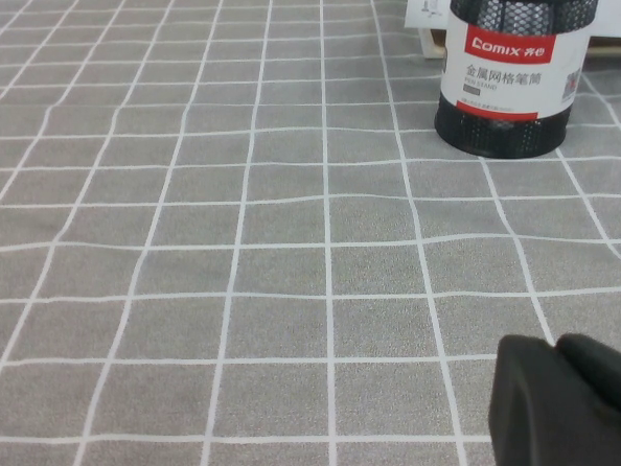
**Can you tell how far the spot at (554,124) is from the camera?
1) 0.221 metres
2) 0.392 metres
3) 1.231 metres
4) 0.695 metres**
2) 0.392 metres

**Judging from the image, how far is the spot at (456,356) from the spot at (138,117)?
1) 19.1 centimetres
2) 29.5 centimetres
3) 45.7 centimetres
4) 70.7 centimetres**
2) 29.5 centimetres

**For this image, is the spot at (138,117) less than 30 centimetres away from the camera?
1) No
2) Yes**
1) No

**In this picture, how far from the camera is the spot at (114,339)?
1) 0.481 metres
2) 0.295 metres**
2) 0.295 metres

